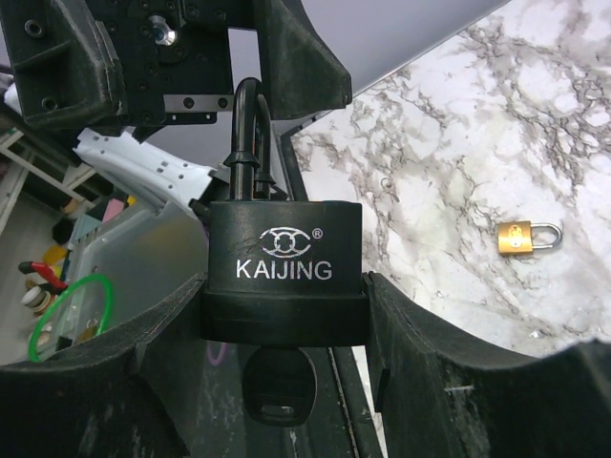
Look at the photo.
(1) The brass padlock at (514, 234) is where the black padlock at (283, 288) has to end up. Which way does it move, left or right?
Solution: right
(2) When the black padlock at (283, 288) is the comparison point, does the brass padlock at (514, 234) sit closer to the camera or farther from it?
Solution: farther
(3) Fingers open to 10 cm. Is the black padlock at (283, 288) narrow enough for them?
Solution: yes
